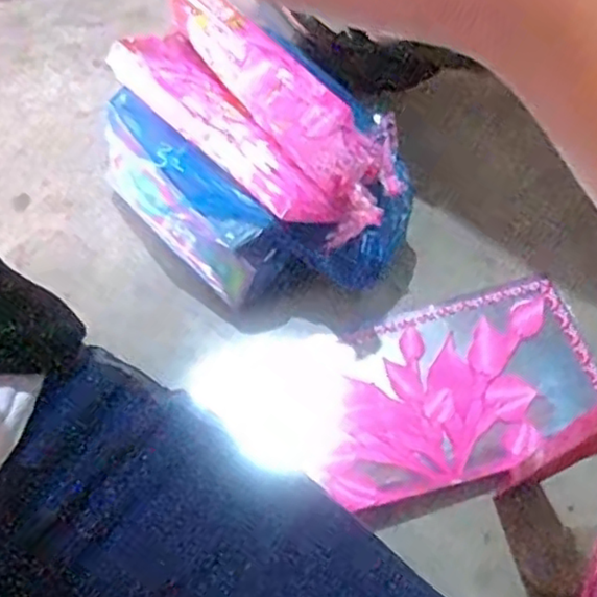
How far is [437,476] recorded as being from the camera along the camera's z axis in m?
0.880

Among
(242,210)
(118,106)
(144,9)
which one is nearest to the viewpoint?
(242,210)

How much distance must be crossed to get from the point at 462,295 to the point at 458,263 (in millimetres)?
56

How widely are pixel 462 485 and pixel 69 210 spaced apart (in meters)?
0.726

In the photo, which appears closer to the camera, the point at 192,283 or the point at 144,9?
the point at 192,283

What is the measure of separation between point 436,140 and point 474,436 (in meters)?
0.457

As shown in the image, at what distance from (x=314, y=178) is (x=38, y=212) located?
0.497 m

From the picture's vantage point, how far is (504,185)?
1053mm

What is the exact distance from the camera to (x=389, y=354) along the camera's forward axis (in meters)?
0.986

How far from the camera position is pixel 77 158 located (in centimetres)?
119.0

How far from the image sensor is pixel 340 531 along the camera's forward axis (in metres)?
0.572

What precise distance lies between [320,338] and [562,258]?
366 mm

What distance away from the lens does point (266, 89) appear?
35.36 inches

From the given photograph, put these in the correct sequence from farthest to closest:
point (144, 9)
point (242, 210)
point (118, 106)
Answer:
point (144, 9) → point (118, 106) → point (242, 210)

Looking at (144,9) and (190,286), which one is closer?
(190,286)

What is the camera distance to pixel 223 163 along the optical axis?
95.1 centimetres

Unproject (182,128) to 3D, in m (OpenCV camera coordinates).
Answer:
(-0.154, -0.225, 0.970)

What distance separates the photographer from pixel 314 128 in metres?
0.842

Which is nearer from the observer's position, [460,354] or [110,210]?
[460,354]

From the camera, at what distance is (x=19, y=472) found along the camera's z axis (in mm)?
522

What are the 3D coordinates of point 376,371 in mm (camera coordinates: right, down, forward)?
(107, 100, 977)

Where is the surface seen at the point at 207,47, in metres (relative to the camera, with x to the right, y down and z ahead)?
(-0.120, -0.330, 0.964)

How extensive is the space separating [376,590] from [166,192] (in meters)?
0.639
